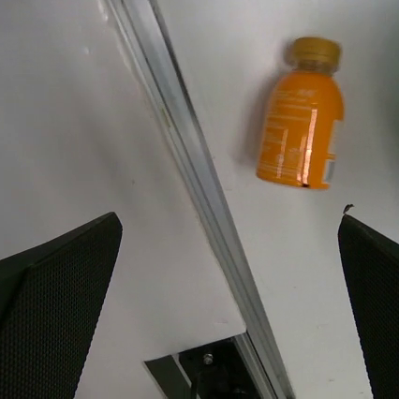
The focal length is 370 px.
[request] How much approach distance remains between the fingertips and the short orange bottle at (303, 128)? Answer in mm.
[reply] 119 millimetres
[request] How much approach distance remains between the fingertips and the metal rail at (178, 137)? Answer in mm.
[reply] 155 millimetres
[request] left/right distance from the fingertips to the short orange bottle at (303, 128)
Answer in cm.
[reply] 4.9 centimetres to the right
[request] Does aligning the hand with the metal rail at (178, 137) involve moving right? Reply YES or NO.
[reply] NO
